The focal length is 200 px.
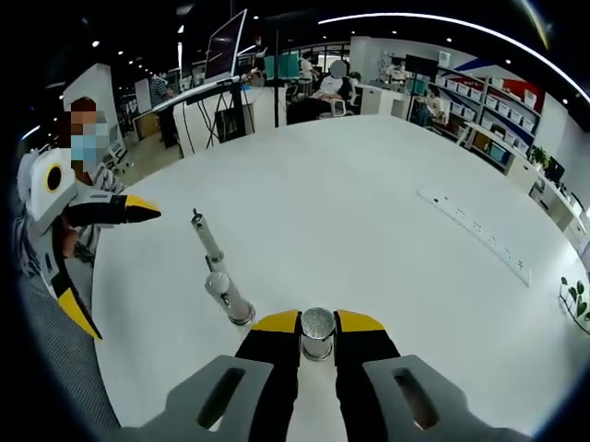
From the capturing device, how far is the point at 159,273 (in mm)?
187

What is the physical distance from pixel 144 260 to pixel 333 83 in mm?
2501

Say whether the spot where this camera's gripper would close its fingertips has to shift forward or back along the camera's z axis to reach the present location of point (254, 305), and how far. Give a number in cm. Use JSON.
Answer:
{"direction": "forward", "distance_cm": 4.7}

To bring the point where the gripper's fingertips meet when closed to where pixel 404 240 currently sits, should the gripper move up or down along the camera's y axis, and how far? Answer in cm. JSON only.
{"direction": "up", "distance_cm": 4.1}

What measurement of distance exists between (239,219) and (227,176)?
13.2 centimetres

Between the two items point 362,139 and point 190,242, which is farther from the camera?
point 362,139

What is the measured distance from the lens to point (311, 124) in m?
0.578

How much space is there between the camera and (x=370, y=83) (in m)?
3.995

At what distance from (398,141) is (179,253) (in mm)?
613

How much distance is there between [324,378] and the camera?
0.407 ft

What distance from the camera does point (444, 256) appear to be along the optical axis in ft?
0.693

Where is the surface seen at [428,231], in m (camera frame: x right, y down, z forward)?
(0.177, 0.010, 0.244)

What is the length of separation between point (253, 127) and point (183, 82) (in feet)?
8.598

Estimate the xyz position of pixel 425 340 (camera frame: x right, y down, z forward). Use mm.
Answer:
(117, 113, 140)

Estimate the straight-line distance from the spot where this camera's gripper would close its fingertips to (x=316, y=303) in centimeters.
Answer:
5.3

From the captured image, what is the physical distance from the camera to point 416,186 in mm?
329

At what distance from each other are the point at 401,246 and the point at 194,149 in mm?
2016

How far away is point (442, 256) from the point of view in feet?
0.695

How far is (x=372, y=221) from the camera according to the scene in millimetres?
258

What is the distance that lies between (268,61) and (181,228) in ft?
5.853

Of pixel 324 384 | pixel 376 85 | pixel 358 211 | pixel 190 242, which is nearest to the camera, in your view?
pixel 324 384

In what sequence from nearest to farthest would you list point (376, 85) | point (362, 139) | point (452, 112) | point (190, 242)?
point (190, 242) < point (362, 139) < point (452, 112) < point (376, 85)

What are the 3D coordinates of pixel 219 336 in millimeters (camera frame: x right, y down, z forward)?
(-80, 104, 146)

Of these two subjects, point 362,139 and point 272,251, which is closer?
point 272,251

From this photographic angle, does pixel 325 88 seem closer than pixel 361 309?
No

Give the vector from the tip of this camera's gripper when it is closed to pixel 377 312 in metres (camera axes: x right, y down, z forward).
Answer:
(0.065, 0.023, 0.041)

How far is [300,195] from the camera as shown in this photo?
0.296 metres
